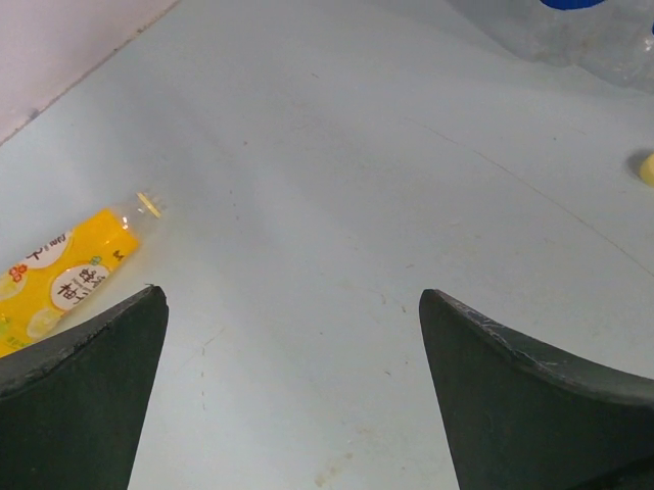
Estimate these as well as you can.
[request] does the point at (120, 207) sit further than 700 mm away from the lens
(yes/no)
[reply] No
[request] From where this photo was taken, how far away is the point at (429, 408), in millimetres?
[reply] Approx. 331 mm
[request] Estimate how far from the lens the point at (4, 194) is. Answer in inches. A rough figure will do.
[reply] Approx. 19 in
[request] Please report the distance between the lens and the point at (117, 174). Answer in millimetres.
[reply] Approx. 470 mm
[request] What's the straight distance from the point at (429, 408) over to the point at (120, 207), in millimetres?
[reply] Approx. 356 mm
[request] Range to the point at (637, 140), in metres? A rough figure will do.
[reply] Approx. 0.38 m
